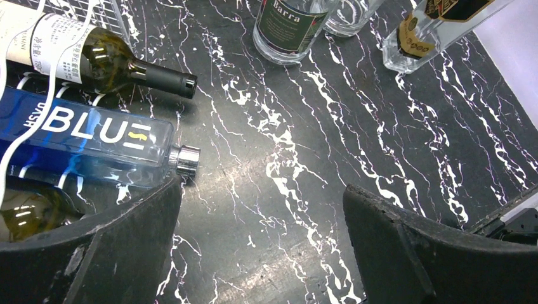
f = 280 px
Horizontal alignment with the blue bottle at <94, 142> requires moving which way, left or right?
left
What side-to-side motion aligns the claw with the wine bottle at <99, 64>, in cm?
left by 17.7 cm
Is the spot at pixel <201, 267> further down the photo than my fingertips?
yep
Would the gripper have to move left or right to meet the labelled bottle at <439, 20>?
right
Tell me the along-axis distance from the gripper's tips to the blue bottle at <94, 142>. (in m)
0.094 m
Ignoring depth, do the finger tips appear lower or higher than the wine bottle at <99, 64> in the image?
lower
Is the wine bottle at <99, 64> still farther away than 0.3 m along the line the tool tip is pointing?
nope
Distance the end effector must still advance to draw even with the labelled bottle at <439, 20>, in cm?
30.8 cm
